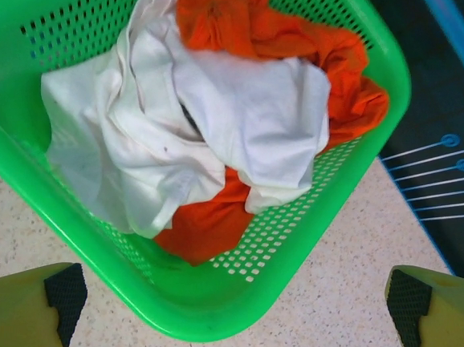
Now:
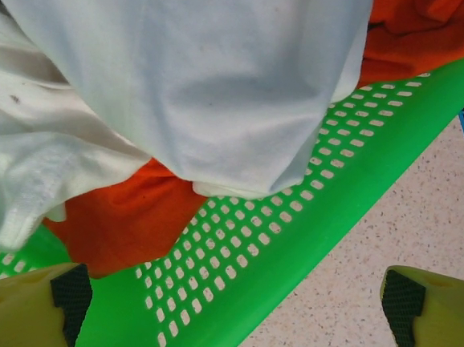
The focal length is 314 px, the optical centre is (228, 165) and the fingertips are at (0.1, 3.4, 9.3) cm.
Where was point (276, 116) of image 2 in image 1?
[296, 147]
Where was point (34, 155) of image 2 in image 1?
[176, 174]
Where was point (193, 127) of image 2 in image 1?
[258, 155]
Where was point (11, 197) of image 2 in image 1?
[166, 194]
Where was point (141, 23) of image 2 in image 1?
[239, 108]
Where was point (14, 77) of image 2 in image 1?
[170, 137]
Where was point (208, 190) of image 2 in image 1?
[258, 204]
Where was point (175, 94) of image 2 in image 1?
[250, 140]
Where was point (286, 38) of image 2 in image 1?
[294, 117]
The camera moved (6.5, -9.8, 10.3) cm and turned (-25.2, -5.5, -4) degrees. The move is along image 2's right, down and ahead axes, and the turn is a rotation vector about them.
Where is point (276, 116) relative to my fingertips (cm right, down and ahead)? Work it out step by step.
Same point in image 1: (296, 147)
Lens distortion: small
Without the rotation = (296, 147) rotated by (25.2, 5.5, 4) degrees = (347, -1)
Parallax in y = -1 - 116 = -117 px
Pixels from centre = -1 - 165 = -166 px
Depth = (focal length · move down - pixels from centre · move ahead) / parallax = (314 · (-9.8) - (-166) · 10.3) / (-117) = (-3077.2 - (-1709.8)) / (-117) = -1367.4 / (-117) = 11.7 cm
Right of the camera = (x - centre x) · depth / focal length = (276 - 228) · 11.7 / 314 = 1.8 cm
Down from the camera = (y - centre y) · depth / focal length = (116 - 165) · 11.7 / 314 = -1.8 cm
Offset = (right, down, depth) - fingertips = (1.8, -1.8, 11.7) - (0.1, 3.4, 9.3) = (1.7, -5.2, 2.4) cm
Is that point where the fingertips would close? no
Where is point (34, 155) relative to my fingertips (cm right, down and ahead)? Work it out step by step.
Same point in image 1: (176, 174)
Lens distortion: small
Without the rotation = (176, 174) rotated by (25.2, 5.5, 4) degrees = (208, 26)
Parallax in x = 208 - 34 = 174 px
Pixels from centre = 208 - 228 = -20 px
Depth = (focal length · move right - pixels from centre · move ahead) / parallax = (314 · 6.5 - (-20) · 10.3) / 174 = (2041 - (-206)) / 174 = 2247 / 174 = 12.9 cm
Right of the camera = (x - centre x) · depth / focal length = (34 - 228) · 12.9 / 314 = -8.0 cm
Down from the camera = (y - centre y) · depth / focal length = (155 - 165) · 12.9 / 314 = -0.4 cm
Offset = (right, down, depth) - fingertips = (-8.0, -0.4, 12.9) - (0.1, 3.4, 9.3) = (-8.1, -3.8, 3.6) cm
Is that point where the fingertips would close? no
